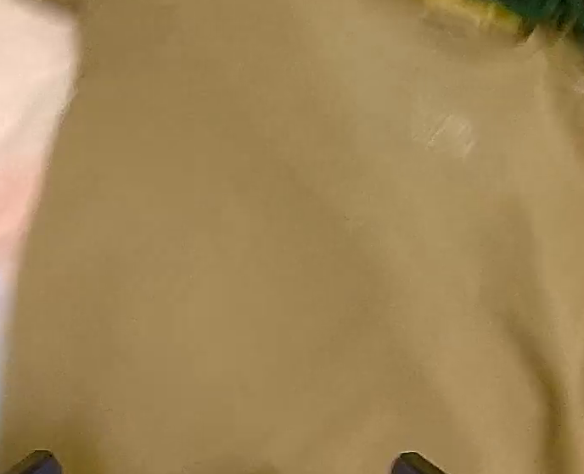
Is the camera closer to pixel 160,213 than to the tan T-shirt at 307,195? yes
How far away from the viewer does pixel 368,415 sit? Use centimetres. Pixel 368,415 sits about 24.2 cm away.
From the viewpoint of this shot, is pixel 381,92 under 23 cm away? no
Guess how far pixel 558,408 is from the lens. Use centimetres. Close to 28.5 cm.
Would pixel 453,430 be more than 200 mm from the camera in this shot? yes
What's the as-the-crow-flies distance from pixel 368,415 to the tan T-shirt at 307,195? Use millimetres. 115 mm or so.
